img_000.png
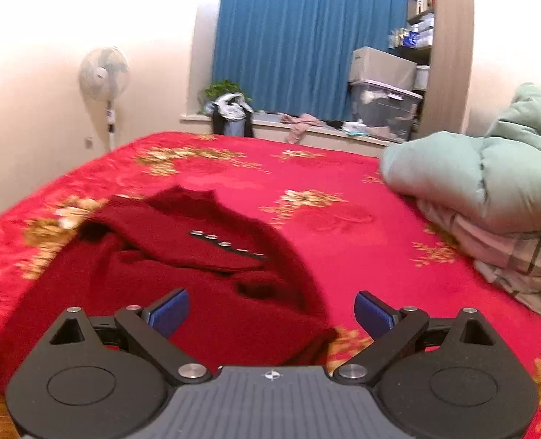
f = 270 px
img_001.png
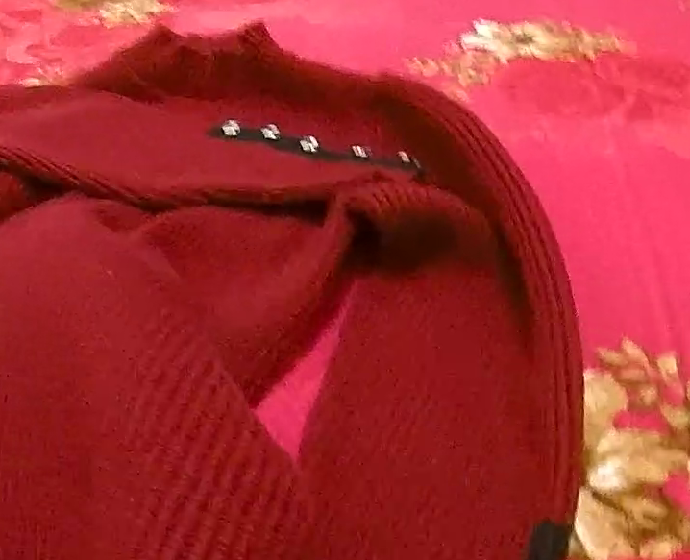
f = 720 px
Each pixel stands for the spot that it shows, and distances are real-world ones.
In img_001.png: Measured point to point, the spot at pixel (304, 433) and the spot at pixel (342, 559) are 0.07 meters apart.
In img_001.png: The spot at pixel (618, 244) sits 0.47 meters from the camera.
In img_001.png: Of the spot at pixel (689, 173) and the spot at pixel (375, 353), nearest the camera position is the spot at pixel (375, 353).
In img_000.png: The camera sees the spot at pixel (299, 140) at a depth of 2.05 meters.
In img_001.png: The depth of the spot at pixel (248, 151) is 0.52 meters.
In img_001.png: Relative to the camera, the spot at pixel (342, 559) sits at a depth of 0.27 meters.
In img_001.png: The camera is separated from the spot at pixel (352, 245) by 0.41 meters.
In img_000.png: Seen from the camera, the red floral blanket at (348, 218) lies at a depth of 0.78 meters.
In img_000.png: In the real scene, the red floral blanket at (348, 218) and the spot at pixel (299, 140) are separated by 1.41 meters, point to point.
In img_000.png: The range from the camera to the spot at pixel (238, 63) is 2.38 meters.
